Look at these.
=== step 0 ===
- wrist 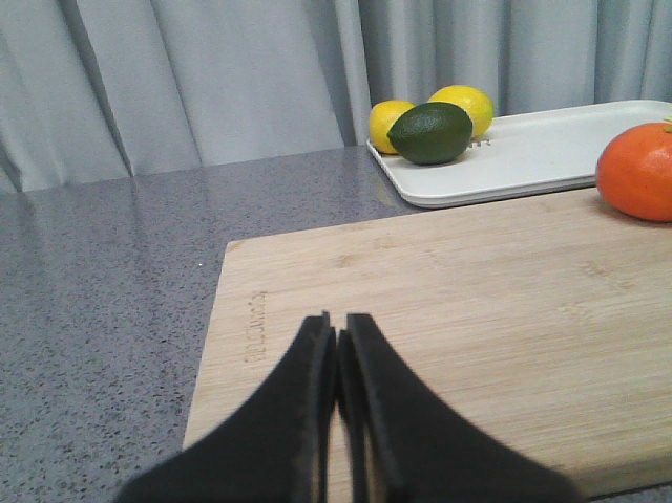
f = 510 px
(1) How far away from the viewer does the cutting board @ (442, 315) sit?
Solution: Approx. 26.0 centimeters
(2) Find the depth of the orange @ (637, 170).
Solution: Approx. 32.0 centimeters
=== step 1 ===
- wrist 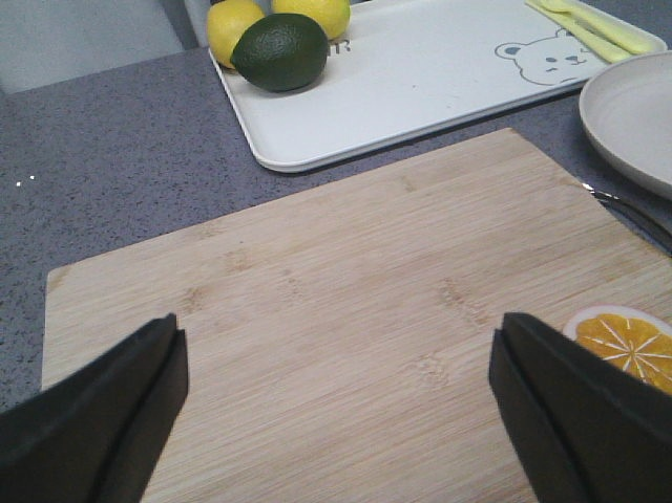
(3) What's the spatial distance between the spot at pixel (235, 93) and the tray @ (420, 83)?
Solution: Approx. 17.4 centimeters
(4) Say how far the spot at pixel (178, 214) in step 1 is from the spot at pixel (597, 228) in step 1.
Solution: Approx. 27.7 centimeters
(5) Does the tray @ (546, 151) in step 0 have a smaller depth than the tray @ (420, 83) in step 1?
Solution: No
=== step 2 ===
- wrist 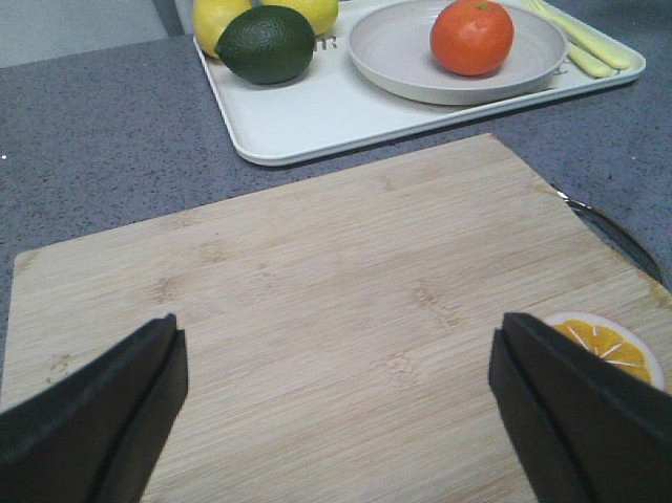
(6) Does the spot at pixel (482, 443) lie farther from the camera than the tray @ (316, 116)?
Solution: No
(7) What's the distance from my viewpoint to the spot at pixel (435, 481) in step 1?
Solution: Approx. 21.1 centimeters
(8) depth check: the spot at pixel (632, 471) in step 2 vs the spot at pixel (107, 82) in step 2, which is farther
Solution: The spot at pixel (107, 82) in step 2
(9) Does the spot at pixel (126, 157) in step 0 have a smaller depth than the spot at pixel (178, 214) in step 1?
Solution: No
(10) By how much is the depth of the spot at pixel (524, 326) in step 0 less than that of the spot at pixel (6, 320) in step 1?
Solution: 7.1 centimeters
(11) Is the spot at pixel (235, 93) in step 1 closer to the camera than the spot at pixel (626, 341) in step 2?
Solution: No
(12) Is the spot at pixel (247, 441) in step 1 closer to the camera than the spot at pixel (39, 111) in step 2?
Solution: Yes
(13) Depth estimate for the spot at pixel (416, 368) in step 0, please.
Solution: Approx. 22.4 centimeters
